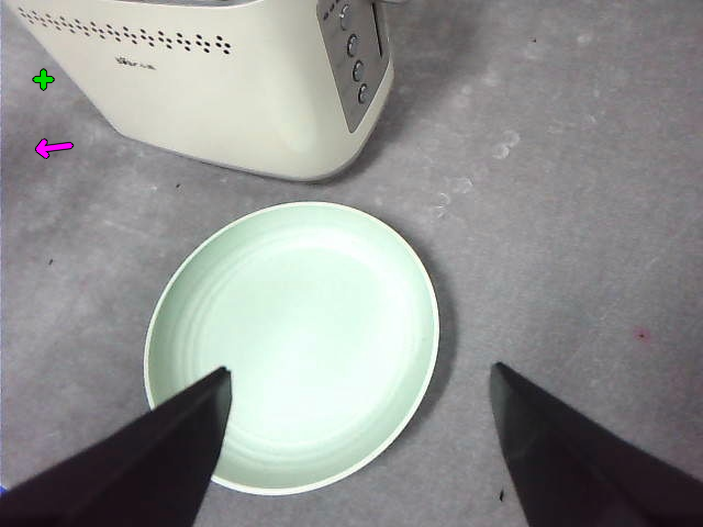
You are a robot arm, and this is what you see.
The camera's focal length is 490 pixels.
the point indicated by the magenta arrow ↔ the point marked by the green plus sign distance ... 10.5cm
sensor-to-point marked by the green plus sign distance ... 53.8cm
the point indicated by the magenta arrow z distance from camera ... 48.7cm
